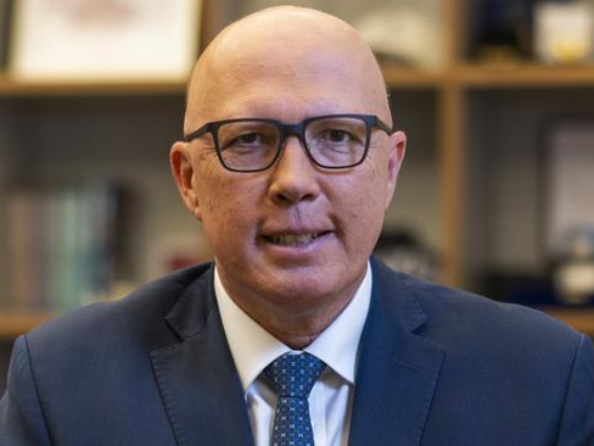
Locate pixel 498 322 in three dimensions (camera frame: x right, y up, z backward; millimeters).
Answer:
(257, -127, -1737)

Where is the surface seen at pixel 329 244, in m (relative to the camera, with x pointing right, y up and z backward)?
(0.04, -0.02, -1.54)

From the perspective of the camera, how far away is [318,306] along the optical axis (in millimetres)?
1610

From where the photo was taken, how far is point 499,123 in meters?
3.66

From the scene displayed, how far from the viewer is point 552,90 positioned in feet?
11.8

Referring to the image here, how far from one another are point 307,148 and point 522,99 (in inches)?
86.9

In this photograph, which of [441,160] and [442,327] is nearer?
[442,327]

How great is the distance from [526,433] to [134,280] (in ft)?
7.36

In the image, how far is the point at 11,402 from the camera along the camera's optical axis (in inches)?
67.0

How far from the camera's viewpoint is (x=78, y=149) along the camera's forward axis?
3.83m

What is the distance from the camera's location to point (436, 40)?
351cm

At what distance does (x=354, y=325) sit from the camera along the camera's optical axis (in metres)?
1.69

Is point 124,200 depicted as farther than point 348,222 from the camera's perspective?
Yes

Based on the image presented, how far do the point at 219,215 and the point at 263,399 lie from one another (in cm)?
26

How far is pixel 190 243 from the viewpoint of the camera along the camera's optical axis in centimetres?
378

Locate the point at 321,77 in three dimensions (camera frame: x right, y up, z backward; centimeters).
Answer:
(3, 16, -153)

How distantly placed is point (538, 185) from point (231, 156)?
7.24ft

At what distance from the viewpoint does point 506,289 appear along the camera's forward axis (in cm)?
348

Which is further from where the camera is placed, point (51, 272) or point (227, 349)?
point (51, 272)

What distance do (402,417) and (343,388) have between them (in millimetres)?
84

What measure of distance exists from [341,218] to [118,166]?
2.34 meters
